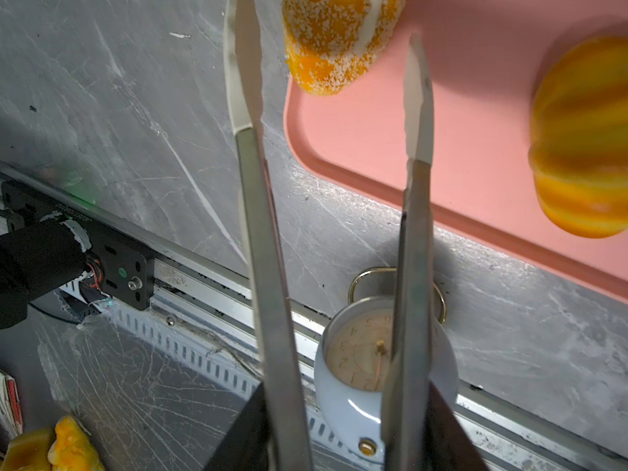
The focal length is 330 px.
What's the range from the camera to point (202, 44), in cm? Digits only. 24.2
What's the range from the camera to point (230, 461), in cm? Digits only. 7.3
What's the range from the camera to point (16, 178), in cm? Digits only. 39.2
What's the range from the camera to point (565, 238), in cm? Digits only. 19.0
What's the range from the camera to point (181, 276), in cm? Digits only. 34.4
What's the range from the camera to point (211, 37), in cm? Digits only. 23.7
